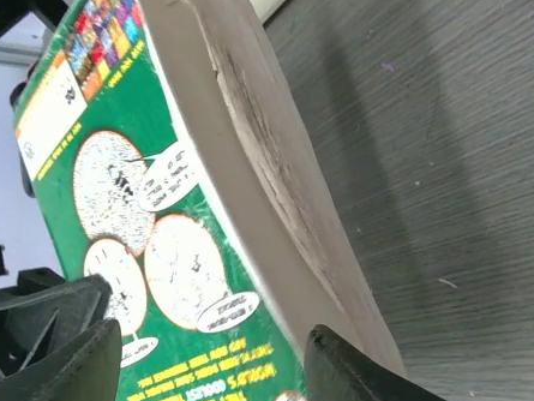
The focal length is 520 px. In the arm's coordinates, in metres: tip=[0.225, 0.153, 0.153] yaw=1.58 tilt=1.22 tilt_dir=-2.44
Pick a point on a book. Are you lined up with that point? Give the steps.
Book: pixel (165, 144)
Where the gripper would land, going straight down: (294, 325)
Error right in the picture ≈ -0.049 m
Error up in the picture ≈ 0.062 m
Picture right, in the arm's axes = (cos(yaw), sin(yaw)) = (cos(1.58), sin(1.58)) = (-0.009, 1.000)
Picture up, in the arm's axes = (-sin(yaw), cos(yaw)) = (-1.000, -0.009)
Move = error right × picture right + error up × picture up = -0.049 × (-0.009, 1.000) + 0.062 × (-1.000, -0.009) = (-0.062, -0.050) m
Goal = tip + move = (0.225, 0.153) + (-0.062, -0.050) = (0.163, 0.103) m
Length of the move = √((-0.062)² + (-0.050)²) = 0.080 m
Lined up (within 0.02 m)? 0.080 ≥ 0.02, so no
